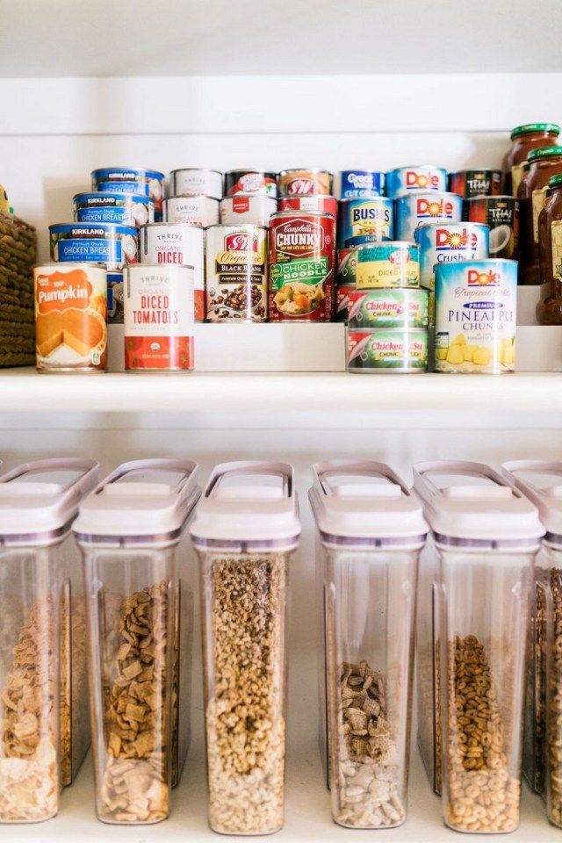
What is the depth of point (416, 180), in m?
1.043
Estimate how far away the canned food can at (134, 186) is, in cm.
103.2
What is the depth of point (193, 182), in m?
1.037
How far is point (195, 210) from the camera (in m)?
1.009
